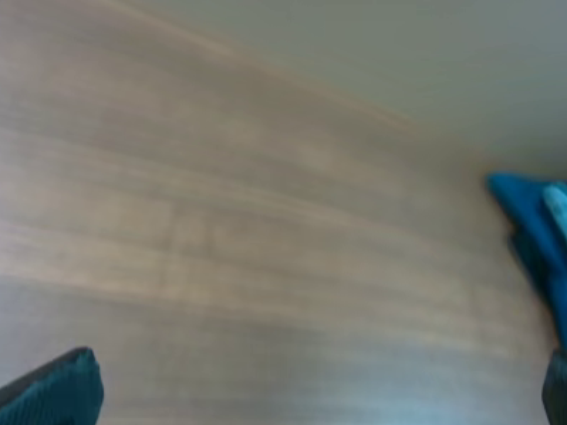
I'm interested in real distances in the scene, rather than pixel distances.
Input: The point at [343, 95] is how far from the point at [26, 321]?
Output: 0.490 m.
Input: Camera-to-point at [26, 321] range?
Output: 0.319 m.
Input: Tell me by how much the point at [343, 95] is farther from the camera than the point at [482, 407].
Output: 0.204 m.
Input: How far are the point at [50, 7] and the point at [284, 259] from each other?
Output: 0.352 m.
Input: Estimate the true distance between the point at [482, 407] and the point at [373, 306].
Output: 0.155 m.
